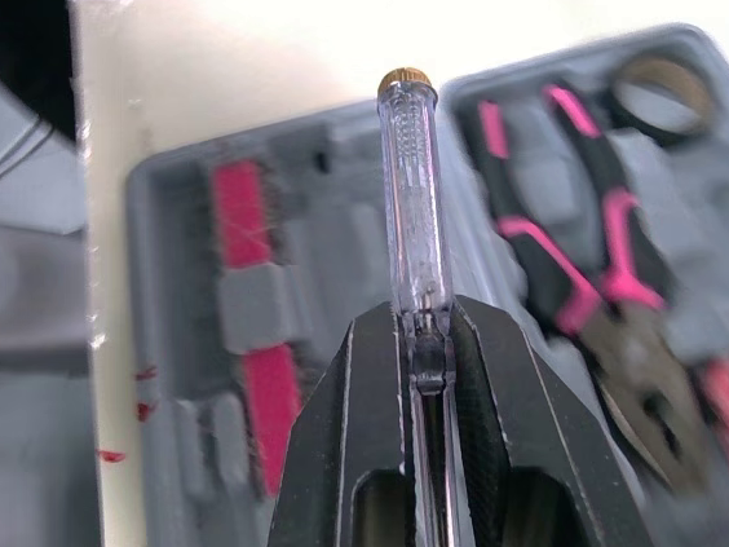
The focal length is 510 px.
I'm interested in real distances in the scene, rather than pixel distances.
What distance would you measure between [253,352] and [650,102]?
0.190 m

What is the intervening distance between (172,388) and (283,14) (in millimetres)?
197

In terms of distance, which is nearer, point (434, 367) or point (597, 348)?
point (434, 367)

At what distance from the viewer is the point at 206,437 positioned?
0.170 metres

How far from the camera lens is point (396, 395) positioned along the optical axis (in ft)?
0.215

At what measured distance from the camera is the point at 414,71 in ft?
0.352

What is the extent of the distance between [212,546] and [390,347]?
12.4 cm

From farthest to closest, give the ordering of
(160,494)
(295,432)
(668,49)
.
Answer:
(668,49)
(160,494)
(295,432)

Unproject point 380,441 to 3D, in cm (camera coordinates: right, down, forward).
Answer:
(0.2, 2.0, 6.0)

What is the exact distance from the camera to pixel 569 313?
16.7cm

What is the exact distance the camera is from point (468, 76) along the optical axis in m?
0.201

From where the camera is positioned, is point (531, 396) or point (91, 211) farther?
point (91, 211)

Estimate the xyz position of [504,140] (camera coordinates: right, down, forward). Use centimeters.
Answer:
(5.5, -5.3, 19.9)

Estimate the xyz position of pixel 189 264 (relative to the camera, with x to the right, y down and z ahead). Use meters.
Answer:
(-0.069, -0.003, 0.199)

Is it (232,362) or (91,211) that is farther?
(91,211)

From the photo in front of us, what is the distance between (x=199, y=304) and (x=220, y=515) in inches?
2.96

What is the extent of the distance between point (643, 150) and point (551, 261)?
65 mm

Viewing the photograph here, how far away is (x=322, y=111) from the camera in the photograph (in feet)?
0.658

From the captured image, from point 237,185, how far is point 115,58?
0.126 m

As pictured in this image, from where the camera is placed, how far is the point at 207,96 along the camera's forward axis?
247mm

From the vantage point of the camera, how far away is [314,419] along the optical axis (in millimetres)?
65

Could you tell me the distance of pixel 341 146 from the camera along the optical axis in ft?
0.673

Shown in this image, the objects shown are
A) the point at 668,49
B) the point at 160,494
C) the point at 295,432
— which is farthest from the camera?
the point at 668,49
